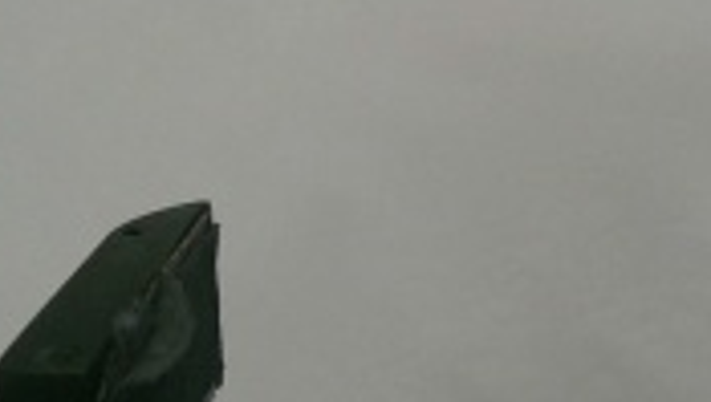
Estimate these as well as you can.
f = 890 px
please estimate depth for pixel (684, 290) around 16.1 cm
Where along the depth axis is pixel (611, 34), counting from the camera? around 19.7 cm
Find the depth of pixel (558, 22). around 20.1 cm
